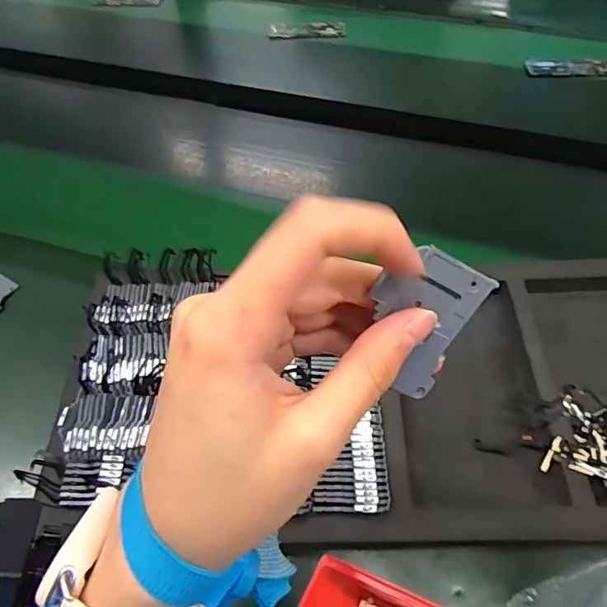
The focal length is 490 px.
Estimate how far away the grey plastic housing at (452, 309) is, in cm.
16.0
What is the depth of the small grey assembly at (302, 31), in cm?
80.6
